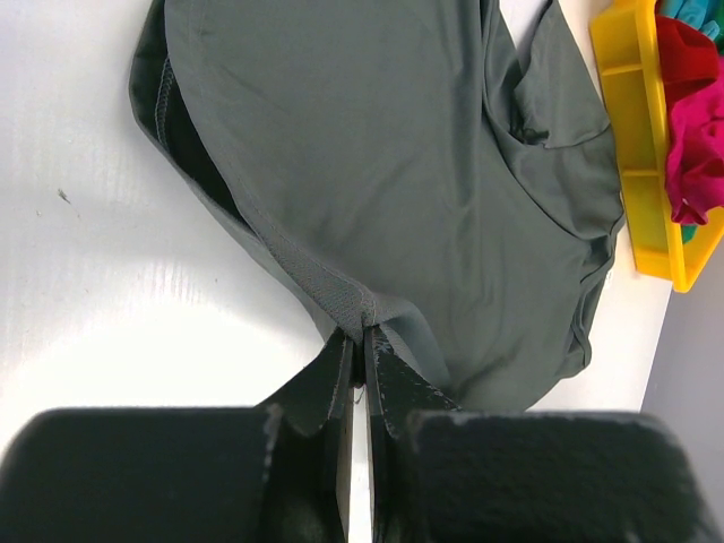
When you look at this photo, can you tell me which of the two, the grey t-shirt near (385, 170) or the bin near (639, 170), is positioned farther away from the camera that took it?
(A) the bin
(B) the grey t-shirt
A

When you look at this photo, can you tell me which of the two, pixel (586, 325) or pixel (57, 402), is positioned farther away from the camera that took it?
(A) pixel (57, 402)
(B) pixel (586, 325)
B

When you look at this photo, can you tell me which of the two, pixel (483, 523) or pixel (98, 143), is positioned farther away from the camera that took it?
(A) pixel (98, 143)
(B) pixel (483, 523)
A

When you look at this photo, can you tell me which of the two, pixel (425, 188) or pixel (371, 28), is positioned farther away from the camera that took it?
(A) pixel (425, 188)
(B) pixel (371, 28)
A

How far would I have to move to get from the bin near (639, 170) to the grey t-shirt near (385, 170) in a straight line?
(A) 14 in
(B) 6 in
A

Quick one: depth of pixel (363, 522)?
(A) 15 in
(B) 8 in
A

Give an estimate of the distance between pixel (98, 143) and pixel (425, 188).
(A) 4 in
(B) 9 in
B

